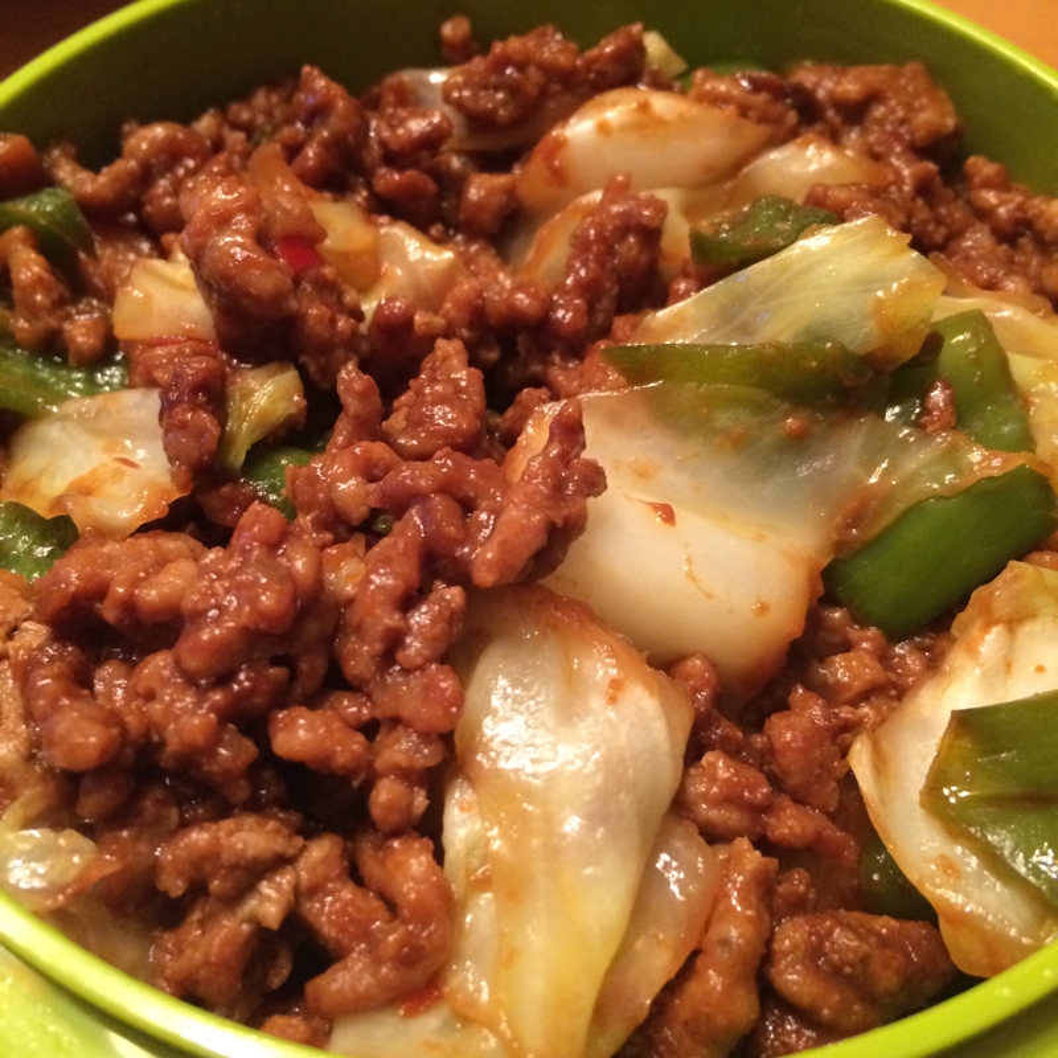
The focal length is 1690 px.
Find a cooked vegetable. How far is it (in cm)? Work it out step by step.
Position in the image: (733, 512)
Opposite edges: (550, 575), (1022, 460)
Apparent size = √((1022 − 550)² + (575 − 460)²) = 486 px
Actual size ≈ 4.9 cm
Depth = focal length × actual size ÷ apparent size = 1690 × 4.9 ÷ 486 = 17.0 cm
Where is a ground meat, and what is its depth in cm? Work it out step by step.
Position in the image: (857, 967)
Opposite edges: (766, 966), (954, 970)
Apparent size = √((954 − 766)² + (970 − 966)²) = 188 px
Actual size ≈ 1.7 cm
Depth = focal length × actual size ÷ apparent size = 1690 × 1.7 ÷ 188 = 15.3 cm
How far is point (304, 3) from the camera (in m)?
0.208
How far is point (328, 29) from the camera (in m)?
0.211
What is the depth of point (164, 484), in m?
0.172
